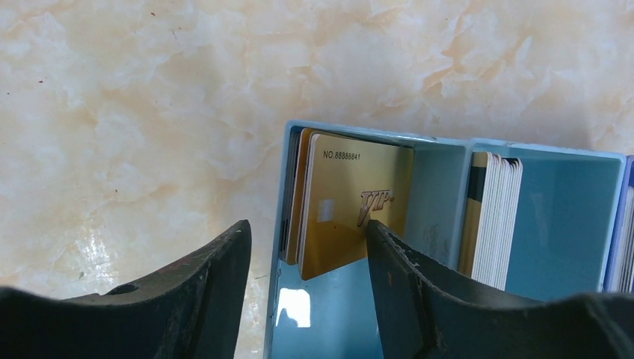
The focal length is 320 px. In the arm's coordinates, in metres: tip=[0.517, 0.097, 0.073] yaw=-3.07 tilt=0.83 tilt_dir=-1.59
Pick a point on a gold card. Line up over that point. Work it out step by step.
Gold card: at (359, 170)
Going straight down, the gripper lands at: (308, 226)
Offset right in the picture ≈ 0.021 m
Offset up in the picture ≈ 0.027 m
Picture right, in the arm's axes = (cos(yaw), sin(yaw)) = (cos(-3.07), sin(-3.07)) = (-0.997, -0.072)
Picture up, in the arm's axes = (-sin(yaw), cos(yaw)) = (0.072, -0.997)
Move = offset right × picture right + offset up × picture up = 0.021 × (-0.997, -0.072) + 0.027 × (0.072, -0.997) = (-0.019, -0.028) m
Target = tip + move = (0.517, 0.097) + (-0.019, -0.028) = (0.498, 0.069) m
Distance to move = √((-0.019)² + (-0.028)²) = 0.034 m
Lined up already (within 0.02 m)? 0.034 ≥ 0.02, so no
